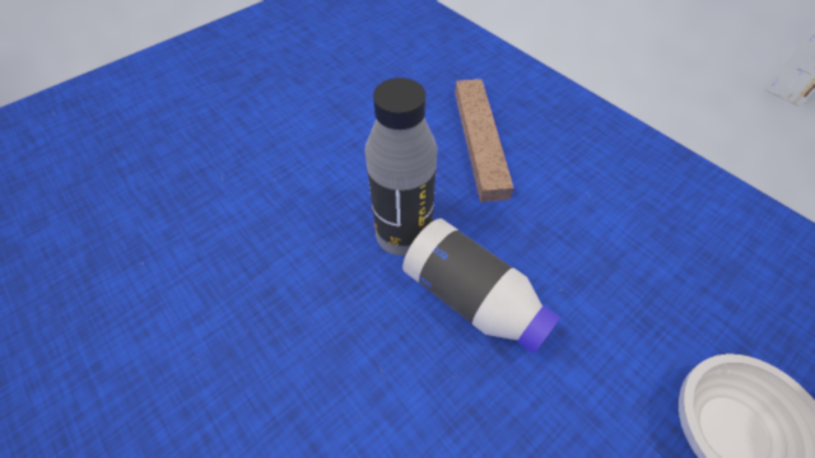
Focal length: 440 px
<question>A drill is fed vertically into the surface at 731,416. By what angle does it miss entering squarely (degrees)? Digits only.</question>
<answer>0</answer>
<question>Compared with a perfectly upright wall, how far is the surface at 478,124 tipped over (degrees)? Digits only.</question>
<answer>90</answer>
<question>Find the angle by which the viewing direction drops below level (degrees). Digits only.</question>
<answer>56</answer>
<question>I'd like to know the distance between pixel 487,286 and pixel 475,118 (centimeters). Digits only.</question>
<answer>19.5</answer>
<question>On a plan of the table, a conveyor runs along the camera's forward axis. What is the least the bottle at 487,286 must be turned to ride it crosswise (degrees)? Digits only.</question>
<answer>41</answer>
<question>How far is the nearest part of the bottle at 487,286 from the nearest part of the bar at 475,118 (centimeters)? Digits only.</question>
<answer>5.4</answer>
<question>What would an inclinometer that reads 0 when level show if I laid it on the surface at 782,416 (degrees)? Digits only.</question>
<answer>45</answer>
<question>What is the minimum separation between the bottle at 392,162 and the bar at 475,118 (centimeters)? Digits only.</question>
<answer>5.0</answer>
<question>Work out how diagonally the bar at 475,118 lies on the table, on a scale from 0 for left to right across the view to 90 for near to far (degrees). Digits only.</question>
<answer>85</answer>
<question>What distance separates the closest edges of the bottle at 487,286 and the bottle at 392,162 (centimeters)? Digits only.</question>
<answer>0.8</answer>
